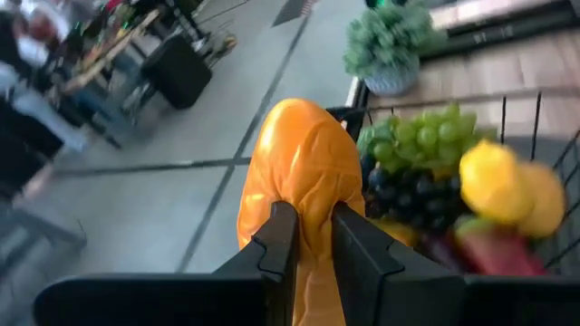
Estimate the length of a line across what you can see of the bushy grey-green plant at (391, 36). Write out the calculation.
Actual size: about 12.6 cm
Edges: (347, 48), (431, 26)
Apparent size = sqrt((431 - 347)^2 + (48 - 26)^2) = 87 px
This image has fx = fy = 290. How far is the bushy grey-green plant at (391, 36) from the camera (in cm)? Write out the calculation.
Depth = focal length * actual size / apparent size = 290 * 12.6 / 87 = 42.0 cm
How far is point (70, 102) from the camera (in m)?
3.005
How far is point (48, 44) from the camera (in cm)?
281.1
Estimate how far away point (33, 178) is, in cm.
329.0
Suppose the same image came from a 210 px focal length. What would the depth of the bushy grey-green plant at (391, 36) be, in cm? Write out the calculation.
Depth = focal length * actual size / apparent size = 210 * 12.6 / 87 = 30.4 cm
